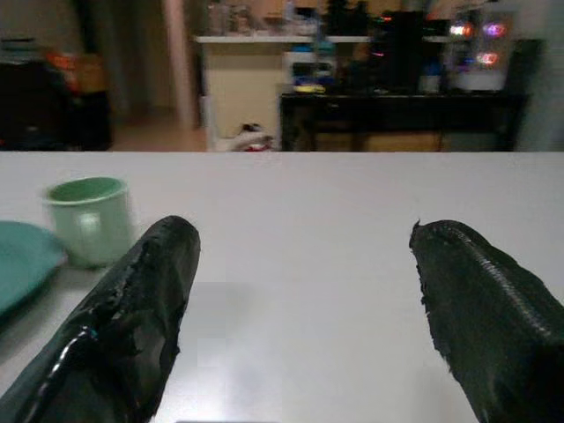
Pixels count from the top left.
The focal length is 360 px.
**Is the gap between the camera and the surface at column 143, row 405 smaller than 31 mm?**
no

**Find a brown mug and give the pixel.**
I can't find the brown mug in this picture.

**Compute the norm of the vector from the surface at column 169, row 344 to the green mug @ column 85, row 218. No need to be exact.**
Roughly 347 mm.

